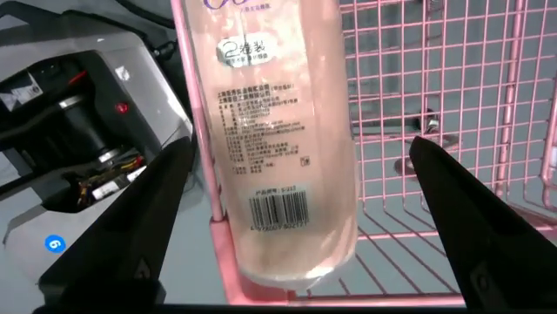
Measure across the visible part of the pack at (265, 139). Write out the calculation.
Real size: about 7.6 cm
Edges: (213, 150), (349, 124)
Size in the image = sqrt((349 - 213)^2 + (150 - 124)^2) = 138 px
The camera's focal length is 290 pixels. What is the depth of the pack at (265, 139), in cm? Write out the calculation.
Distance = focal length * real size / size in the image = 290 * 7.6 / 138 = 16.0 cm
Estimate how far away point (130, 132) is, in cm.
64.5
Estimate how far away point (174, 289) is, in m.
0.984
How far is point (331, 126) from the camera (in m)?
0.148
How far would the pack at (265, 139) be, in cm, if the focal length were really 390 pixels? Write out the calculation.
Distance = focal length * real size / size in the image = 390 * 7.6 / 138 = 21.5 cm
